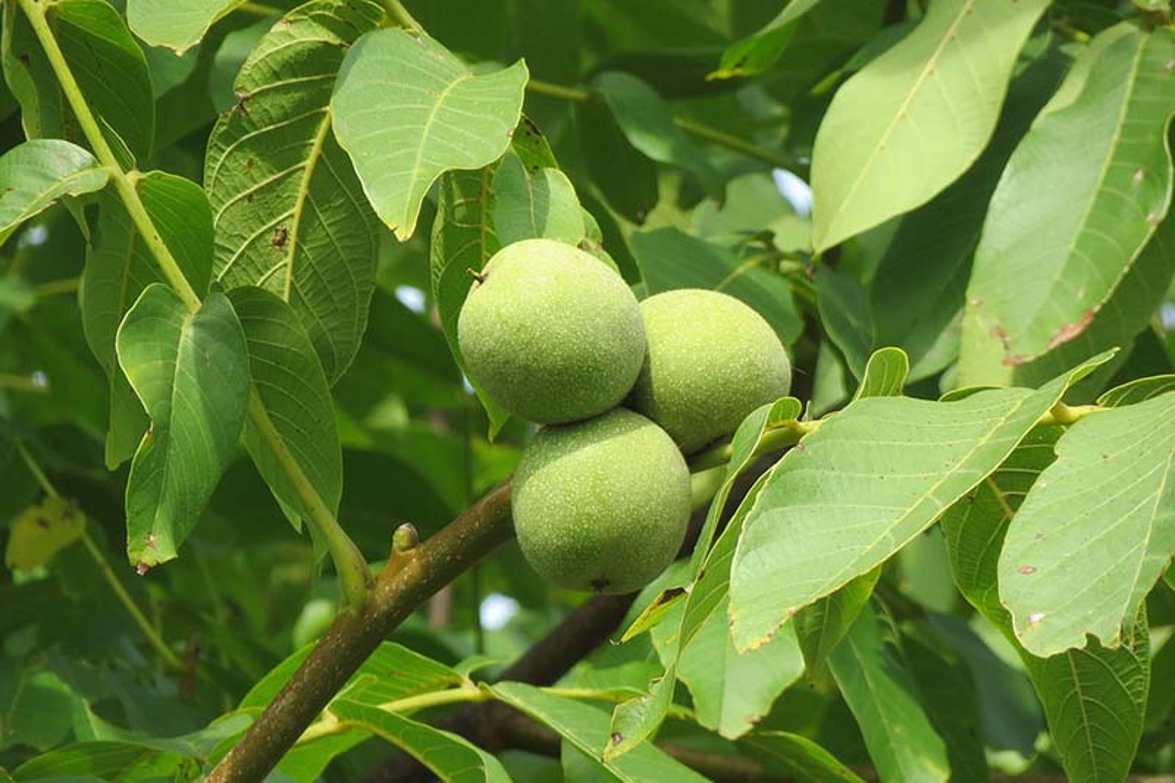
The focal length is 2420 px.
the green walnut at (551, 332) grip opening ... 4.4 centimetres
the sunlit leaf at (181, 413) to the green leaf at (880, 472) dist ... 17.8 centimetres
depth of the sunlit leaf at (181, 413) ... 61.0 centimetres
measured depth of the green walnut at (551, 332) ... 61.0 centimetres
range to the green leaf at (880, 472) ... 56.0 centimetres
